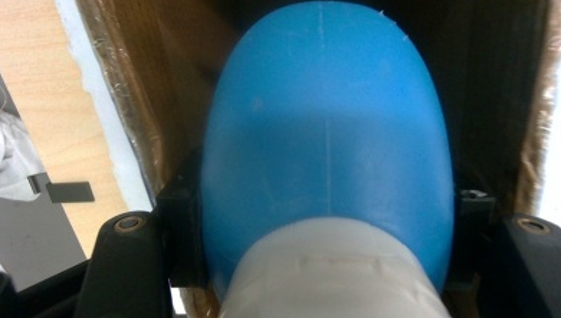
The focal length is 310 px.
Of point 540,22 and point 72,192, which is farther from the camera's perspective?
point 72,192

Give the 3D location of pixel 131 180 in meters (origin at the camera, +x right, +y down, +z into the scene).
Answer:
(-0.132, 0.019, 0.276)

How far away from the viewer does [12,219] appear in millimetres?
1105

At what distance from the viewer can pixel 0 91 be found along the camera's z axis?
93.1 cm

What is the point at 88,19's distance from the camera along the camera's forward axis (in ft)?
0.214

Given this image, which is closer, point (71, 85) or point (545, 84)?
point (545, 84)

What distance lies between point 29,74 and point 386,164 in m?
0.308

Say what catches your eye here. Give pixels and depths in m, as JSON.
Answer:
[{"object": "blue bottle", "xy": [327, 141], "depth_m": 0.067}]

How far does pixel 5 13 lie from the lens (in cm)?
24.0

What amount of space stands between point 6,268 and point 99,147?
135.6 centimetres

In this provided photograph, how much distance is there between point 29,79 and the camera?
259mm

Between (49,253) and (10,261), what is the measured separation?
171 millimetres

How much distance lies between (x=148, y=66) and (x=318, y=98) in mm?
47

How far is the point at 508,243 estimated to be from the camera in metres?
0.064

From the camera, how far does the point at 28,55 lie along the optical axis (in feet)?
0.823

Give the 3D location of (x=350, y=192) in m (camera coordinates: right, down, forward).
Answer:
(0.015, 0.007, 0.066)

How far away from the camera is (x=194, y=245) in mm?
77

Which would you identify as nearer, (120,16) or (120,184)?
(120,16)
